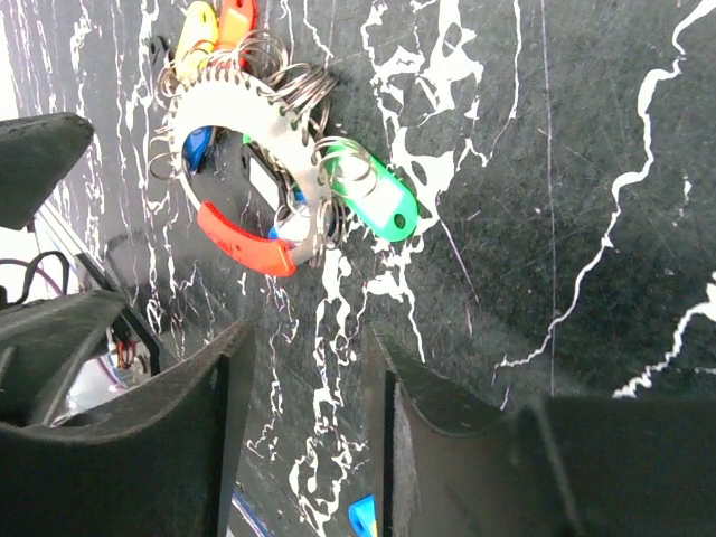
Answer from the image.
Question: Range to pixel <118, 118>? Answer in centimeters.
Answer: 35.1cm

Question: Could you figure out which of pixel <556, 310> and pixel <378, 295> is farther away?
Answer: pixel <378, 295>

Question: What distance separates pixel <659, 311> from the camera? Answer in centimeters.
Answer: 12.9cm

